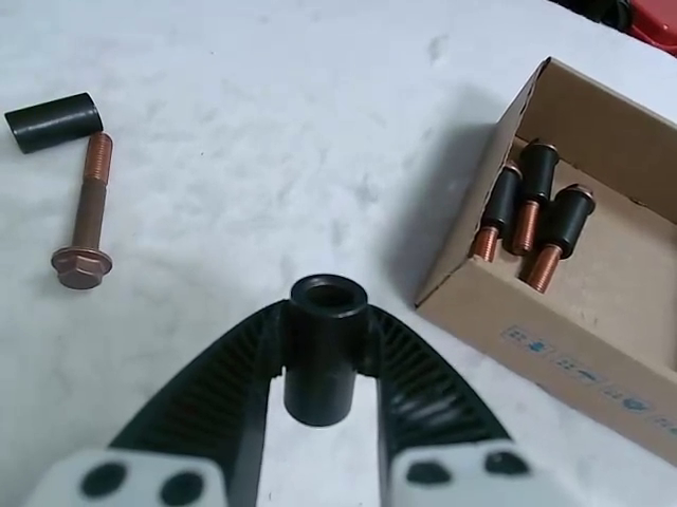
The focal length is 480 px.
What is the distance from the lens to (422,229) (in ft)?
0.801

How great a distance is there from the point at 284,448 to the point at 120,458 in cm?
11.1

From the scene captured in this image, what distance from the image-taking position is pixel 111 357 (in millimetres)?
187

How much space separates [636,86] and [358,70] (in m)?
0.212

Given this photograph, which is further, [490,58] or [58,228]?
[490,58]

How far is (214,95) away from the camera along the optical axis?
26.4 centimetres

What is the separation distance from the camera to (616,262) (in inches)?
9.88

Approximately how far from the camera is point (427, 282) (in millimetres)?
221

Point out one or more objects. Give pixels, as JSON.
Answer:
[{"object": "black sleeve", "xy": [326, 342]}]

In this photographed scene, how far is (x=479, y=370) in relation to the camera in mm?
208

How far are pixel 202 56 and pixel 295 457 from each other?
220mm

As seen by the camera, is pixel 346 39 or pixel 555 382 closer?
pixel 555 382

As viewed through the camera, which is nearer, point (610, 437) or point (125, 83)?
point (610, 437)

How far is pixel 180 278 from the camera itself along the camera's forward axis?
20.8 cm

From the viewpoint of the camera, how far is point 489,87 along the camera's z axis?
1.031 feet

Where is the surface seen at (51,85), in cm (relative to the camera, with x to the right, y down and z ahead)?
(-14.8, -8.4, 25.1)

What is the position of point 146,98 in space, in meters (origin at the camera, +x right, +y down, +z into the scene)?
(-0.100, -0.079, 0.257)

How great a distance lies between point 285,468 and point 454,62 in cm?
26.7
